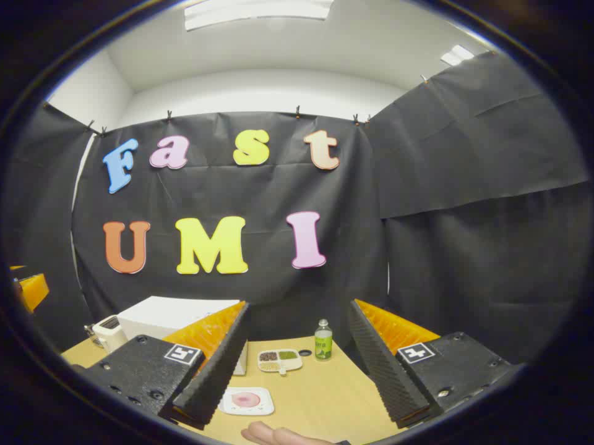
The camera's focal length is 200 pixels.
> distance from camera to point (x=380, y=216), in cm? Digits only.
108.7
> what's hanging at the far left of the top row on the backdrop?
it's a big blue letter f.
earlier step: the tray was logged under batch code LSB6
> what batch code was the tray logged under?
the tray was logged under batch code LSB6.
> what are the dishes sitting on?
a light wooden table
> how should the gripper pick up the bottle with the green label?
grip it gently around the middle and keep it upright so it doesn't tip over.
